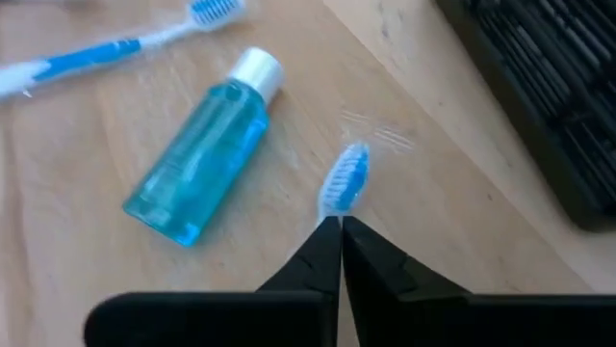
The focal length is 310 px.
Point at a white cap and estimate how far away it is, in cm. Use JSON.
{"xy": [257, 70], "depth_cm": 13.8}
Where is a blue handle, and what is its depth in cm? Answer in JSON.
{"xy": [108, 53], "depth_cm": 17.5}
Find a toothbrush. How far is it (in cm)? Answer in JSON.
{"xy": [347, 176], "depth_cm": 12.4}
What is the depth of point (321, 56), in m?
0.165
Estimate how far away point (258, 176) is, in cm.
13.8
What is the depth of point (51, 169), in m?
0.152
